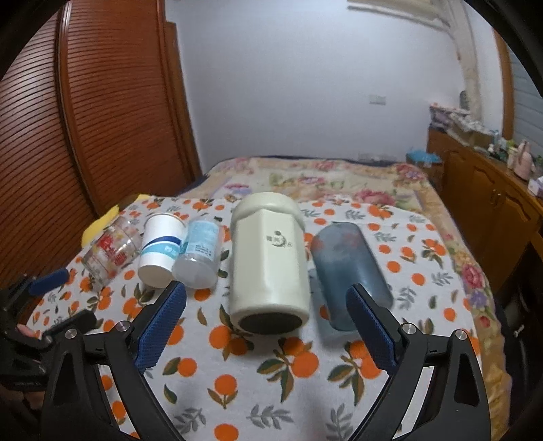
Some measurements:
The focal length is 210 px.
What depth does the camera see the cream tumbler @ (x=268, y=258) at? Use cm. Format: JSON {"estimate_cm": 17.2}
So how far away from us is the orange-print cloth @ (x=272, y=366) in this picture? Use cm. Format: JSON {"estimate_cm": 15.9}
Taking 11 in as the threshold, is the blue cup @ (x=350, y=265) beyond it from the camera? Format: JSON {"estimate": false}
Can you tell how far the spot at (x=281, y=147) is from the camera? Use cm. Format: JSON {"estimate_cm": 207.4}
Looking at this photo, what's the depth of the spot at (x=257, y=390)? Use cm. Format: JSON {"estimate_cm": 14.0}
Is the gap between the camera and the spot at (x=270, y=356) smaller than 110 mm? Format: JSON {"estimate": false}
